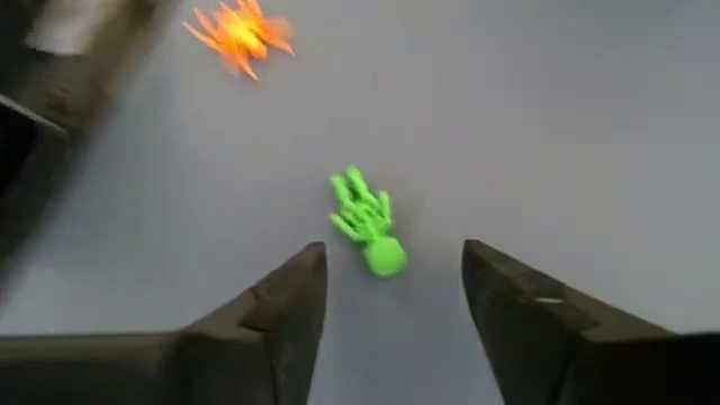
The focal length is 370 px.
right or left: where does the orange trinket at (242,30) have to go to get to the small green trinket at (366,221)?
Right.
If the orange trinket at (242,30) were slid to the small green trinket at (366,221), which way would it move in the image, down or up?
Down.
